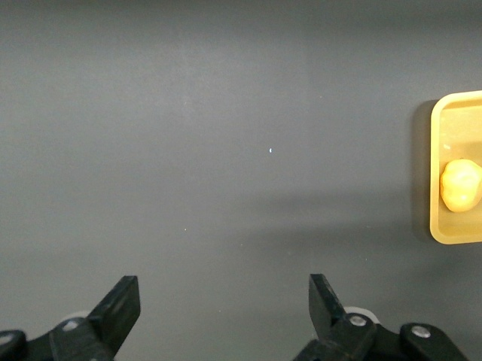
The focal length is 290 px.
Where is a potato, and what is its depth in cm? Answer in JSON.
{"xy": [460, 185], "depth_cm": 48.5}
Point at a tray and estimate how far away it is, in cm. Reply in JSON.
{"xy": [452, 235], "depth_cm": 52.8}
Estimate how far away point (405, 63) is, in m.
0.496
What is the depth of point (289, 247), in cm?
56.1
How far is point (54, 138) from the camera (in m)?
0.533
